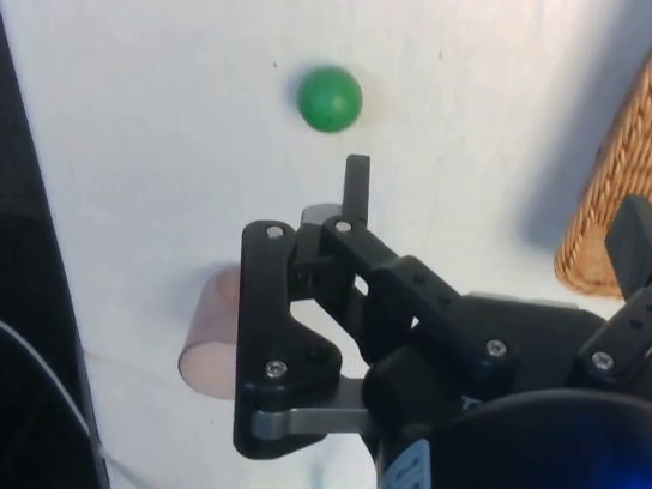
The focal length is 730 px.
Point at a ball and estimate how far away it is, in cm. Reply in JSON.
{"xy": [330, 98], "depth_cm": 47.8}
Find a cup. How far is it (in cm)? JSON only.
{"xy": [212, 334], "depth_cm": 55.3}
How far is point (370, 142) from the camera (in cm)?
54.2
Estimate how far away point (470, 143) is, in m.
0.542
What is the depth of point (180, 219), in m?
0.594
